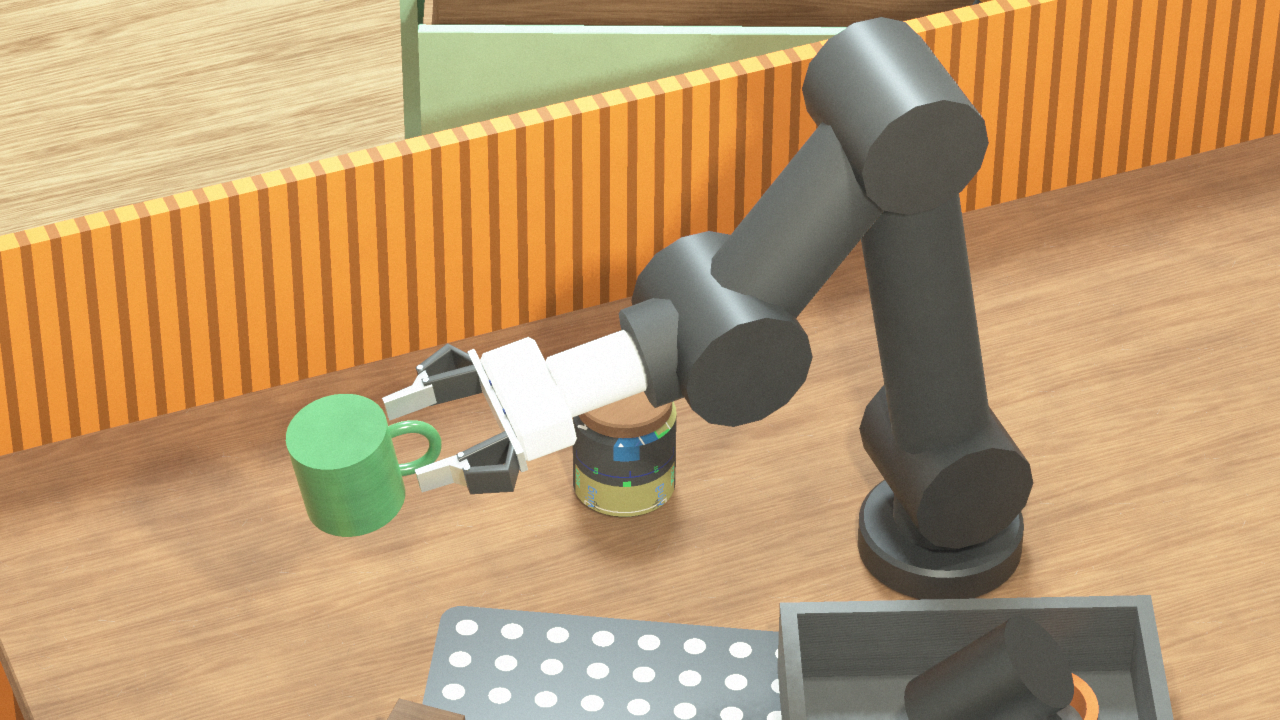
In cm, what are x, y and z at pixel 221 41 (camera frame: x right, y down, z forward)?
(-53.2, -40.5, 551.8)

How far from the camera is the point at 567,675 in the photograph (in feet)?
11.59

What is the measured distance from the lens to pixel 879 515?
11.913 ft

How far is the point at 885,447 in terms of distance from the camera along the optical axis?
3.57m

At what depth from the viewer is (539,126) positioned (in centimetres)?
374.0

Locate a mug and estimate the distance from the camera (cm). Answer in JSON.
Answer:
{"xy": [352, 463], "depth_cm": 328.3}

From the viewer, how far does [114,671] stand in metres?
3.53

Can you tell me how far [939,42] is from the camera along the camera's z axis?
3.86 m

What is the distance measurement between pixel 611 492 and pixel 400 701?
321mm

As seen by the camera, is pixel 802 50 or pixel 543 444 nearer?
pixel 543 444

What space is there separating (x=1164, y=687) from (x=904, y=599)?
0.899 feet

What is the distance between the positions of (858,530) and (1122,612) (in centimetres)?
25.7

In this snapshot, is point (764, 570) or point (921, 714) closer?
point (921, 714)

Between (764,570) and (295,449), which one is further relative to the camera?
(764,570)

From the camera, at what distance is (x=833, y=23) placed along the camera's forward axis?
4.31 m

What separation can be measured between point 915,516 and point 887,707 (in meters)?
0.16

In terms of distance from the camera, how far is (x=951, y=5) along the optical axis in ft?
14.10

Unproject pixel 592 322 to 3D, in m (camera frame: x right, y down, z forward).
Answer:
(-0.042, -0.034, 3.876)
